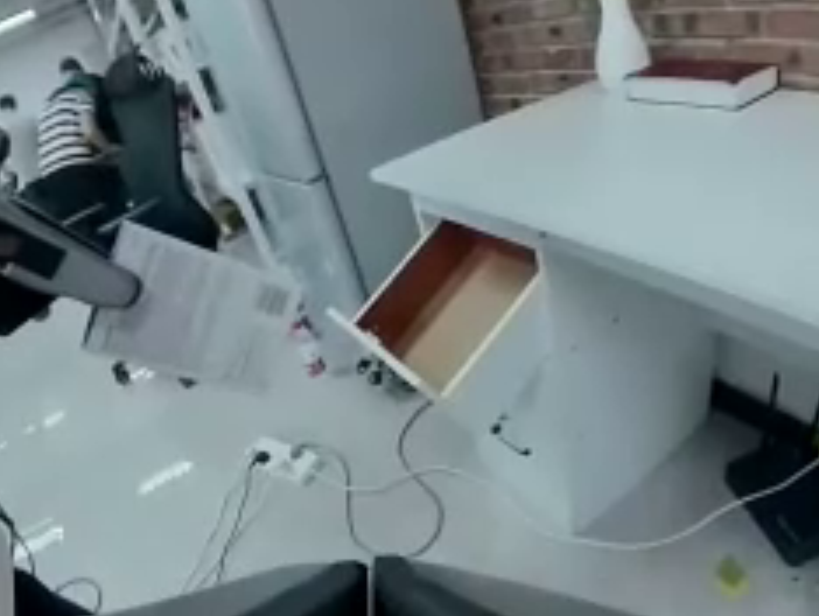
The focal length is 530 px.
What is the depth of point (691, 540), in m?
0.94
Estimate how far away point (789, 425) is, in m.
0.98
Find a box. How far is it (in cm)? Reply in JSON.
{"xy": [201, 309], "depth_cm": 34.7}
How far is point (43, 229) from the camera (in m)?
0.28
